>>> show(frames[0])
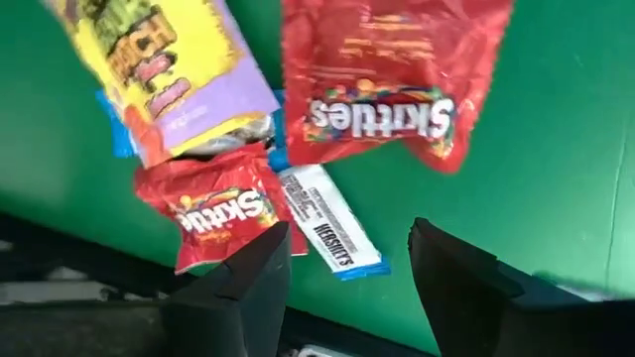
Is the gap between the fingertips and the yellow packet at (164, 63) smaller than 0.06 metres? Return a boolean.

False

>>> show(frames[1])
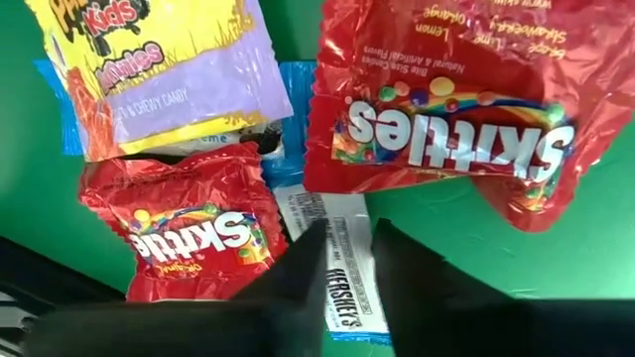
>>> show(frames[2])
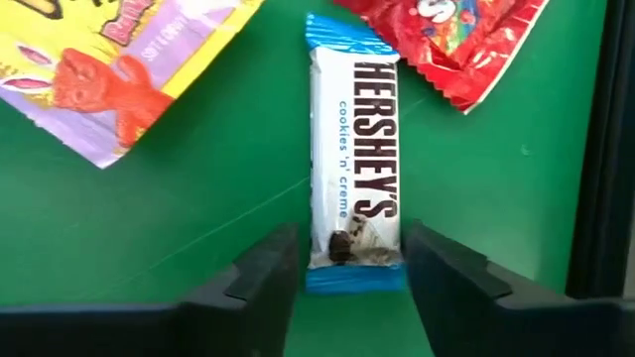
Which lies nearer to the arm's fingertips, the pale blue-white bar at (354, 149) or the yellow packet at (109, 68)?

Go with the pale blue-white bar.

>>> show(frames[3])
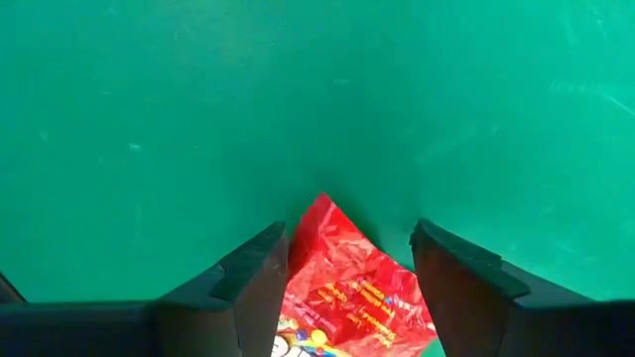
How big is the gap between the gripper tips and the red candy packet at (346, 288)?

approx 0.019 metres

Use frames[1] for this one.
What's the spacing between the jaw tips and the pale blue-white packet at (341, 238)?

Distance is 0.004 metres.

